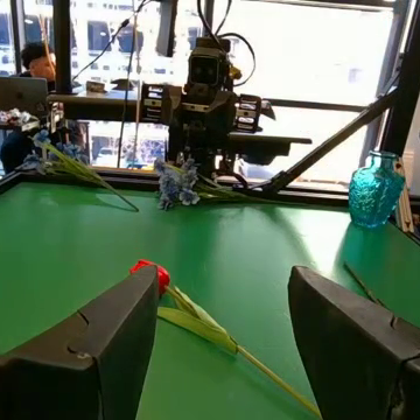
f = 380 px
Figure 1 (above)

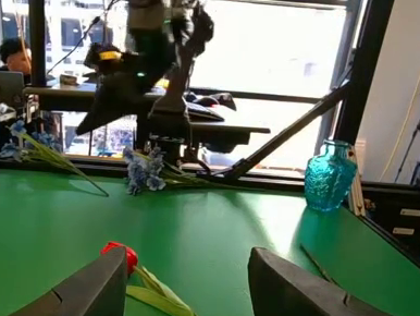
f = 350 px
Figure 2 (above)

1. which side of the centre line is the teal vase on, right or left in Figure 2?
Right
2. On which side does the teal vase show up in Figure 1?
Right
